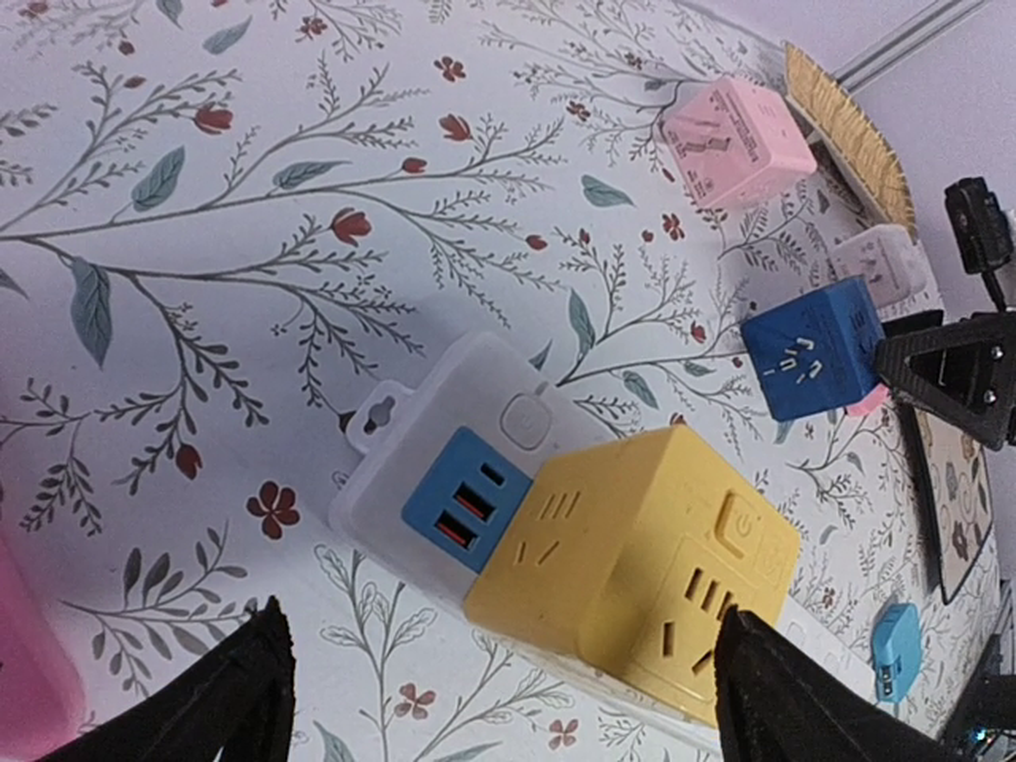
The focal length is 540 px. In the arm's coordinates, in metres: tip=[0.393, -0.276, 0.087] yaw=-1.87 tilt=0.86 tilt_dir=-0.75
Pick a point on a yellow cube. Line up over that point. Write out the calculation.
Yellow cube: pixel (637, 538)
Going straight down, the gripper lands at: (391, 601)
Gap right in the image ≈ 0.026 m
Gap up in the image ≈ 0.020 m
Image right, in the arm's axes = (cos(yaw), sin(yaw)) = (cos(-1.87), sin(-1.87)) = (-0.295, -0.956)
Image up, in the arm's axes = (-sin(yaw), cos(yaw)) = (0.956, -0.295)
Move = gap right * image right + gap up * image up = 0.026 * (-0.295, -0.956) + 0.020 * (0.956, -0.295) = (0.011, -0.031) m
Target = tip + move = (0.393, -0.276) + (0.011, -0.031) = (0.404, -0.307) m
Distance to move = sqrt(0.011^2 + (-0.031)^2) = 0.033 m
Lined up before moving (within 0.02 m)? 0.033 >= 0.02, so no
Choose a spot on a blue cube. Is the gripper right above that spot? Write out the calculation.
Blue cube: pixel (813, 345)
Going straight down, the gripper lands at: (391, 601)
Gap right in the image ≈ 0.189 m
Gap up in the image ≈ 0.105 m
Image right, in the arm's axes = (cos(yaw), sin(yaw)) = (cos(-1.87), sin(-1.87)) = (-0.295, -0.956)
Image up, in the arm's axes = (-sin(yaw), cos(yaw)) = (0.956, -0.295)
Move = gap right * image right + gap up * image up = 0.189 * (-0.295, -0.956) + 0.105 * (0.956, -0.295) = (0.045, -0.212) m
Target = tip + move = (0.393, -0.276) + (0.045, -0.212) = (0.438, -0.488) m
Distance to move = sqrt(0.045^2 + (-0.212)^2) = 0.217 m
Lined up (within 0.02 m)? 0.217 >= 0.02, so no
